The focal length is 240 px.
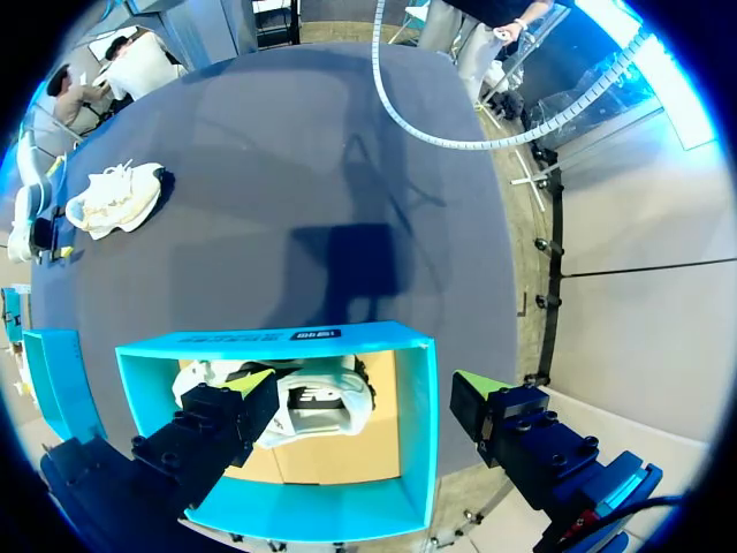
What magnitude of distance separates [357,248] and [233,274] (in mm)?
191

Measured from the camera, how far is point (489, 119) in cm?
129.8

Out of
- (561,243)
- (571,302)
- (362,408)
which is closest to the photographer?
(362,408)

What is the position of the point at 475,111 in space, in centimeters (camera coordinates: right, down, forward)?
(23.9, -37.6, 40.0)

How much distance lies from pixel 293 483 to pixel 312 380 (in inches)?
10.48

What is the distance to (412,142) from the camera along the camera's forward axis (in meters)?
0.373

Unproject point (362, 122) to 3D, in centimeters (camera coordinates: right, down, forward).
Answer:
(-0.8, -28.0, 36.3)

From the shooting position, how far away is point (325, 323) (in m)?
0.340

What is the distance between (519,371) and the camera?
1224mm

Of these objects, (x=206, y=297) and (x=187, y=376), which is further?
(x=206, y=297)

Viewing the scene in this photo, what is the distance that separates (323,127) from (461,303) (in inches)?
14.81

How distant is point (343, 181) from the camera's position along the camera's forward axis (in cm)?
35.3

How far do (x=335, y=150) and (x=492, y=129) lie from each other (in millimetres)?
1576

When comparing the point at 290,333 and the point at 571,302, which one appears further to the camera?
the point at 571,302

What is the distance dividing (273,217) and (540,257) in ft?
5.202

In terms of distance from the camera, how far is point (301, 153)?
34.7cm

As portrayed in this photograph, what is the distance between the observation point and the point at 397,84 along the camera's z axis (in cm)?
37.8

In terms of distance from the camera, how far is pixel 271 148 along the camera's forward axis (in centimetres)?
34.1

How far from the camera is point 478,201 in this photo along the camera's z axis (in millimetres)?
383

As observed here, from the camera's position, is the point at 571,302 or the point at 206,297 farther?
the point at 571,302

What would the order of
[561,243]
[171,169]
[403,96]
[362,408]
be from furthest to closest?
[561,243] > [403,96] > [171,169] > [362,408]

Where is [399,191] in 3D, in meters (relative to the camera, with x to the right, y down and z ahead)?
(0.051, -0.142, 0.364)

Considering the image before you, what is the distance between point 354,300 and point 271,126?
33.7cm
